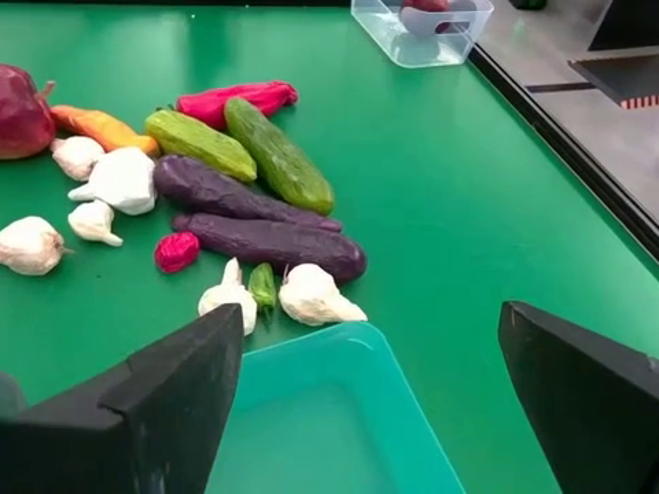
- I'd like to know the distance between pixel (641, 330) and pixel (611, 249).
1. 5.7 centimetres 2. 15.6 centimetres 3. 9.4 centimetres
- 3
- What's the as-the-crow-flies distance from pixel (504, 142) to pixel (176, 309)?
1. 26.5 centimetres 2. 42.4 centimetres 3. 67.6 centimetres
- 2
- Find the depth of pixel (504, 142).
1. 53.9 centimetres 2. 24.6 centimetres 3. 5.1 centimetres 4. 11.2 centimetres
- 1
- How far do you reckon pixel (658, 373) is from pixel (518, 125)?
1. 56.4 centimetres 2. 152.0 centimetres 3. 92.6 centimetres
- 1
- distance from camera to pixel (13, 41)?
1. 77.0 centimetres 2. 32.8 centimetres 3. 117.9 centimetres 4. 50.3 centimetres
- 4
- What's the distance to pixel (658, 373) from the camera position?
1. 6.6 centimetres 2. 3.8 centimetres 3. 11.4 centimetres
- 1
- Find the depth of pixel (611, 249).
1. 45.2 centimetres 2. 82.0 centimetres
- 1
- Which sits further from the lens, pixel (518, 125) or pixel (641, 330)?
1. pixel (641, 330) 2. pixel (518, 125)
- 2
